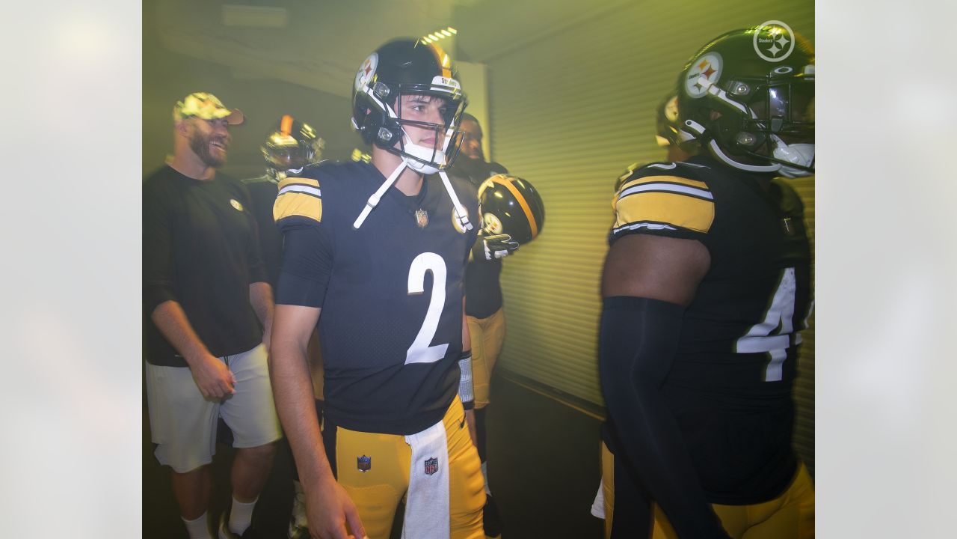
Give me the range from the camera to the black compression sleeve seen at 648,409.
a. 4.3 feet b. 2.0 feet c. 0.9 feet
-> a
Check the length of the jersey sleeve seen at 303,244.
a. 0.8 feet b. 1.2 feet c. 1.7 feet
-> a
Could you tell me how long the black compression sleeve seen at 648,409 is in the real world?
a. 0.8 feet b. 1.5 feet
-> b
